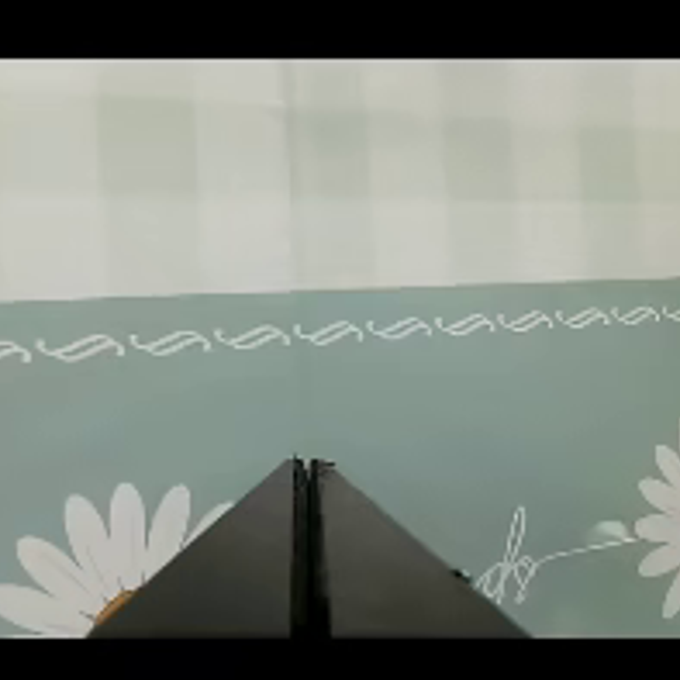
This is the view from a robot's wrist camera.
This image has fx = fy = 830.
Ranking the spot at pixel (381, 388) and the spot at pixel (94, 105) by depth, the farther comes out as the spot at pixel (381, 388).
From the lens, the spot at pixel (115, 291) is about 31.6 cm away.
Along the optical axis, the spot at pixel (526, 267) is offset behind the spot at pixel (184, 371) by 7.4 cm.
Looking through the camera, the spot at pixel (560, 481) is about 40.2 cm away.
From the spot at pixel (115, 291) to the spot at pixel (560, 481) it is 22.8 cm.
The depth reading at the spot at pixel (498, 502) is 38.6 cm.
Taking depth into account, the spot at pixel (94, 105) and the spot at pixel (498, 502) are 24.5 cm apart.
